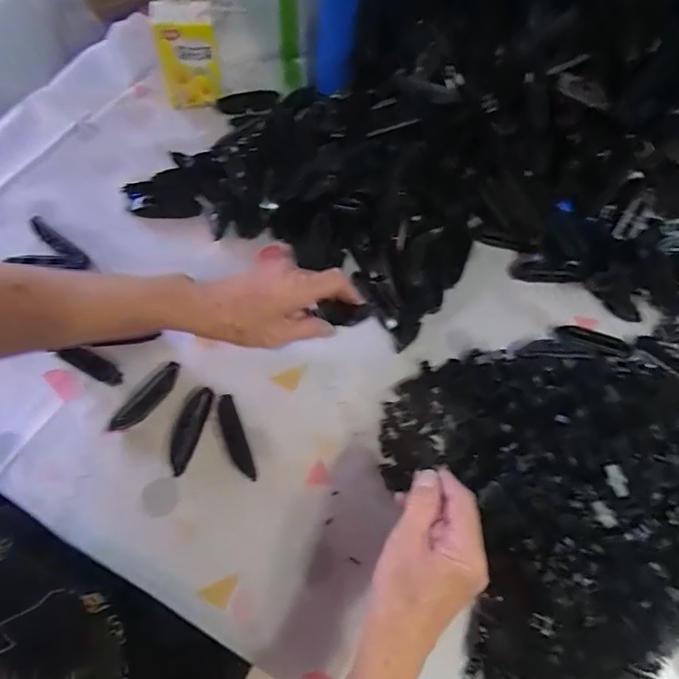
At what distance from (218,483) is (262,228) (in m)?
0.27

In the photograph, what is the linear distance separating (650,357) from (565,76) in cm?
31.2

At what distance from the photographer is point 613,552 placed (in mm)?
385

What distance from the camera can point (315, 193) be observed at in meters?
0.50

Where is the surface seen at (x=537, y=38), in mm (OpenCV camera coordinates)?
(211, -322, 504)

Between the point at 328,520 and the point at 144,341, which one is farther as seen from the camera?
the point at 144,341

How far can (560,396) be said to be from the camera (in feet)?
1.48

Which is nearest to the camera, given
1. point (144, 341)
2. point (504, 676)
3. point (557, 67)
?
point (504, 676)

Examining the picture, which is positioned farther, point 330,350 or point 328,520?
point 330,350

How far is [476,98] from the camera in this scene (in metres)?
0.51

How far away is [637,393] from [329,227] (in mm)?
346

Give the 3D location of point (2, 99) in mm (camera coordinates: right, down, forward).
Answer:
(-620, -442, 851)

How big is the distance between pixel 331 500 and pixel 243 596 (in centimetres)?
10.3

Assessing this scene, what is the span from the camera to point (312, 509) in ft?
1.36

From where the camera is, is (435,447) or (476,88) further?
(476,88)

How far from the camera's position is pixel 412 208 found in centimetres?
49.7

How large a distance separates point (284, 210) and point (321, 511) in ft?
1.01

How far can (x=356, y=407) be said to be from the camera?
462 mm

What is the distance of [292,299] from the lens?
1.236 feet

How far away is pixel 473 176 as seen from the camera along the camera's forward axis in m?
0.51

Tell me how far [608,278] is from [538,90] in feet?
0.71

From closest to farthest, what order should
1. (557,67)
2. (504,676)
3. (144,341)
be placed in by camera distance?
(504,676), (144,341), (557,67)

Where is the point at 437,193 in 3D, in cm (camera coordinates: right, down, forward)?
(10.6, -15.8, 51.2)
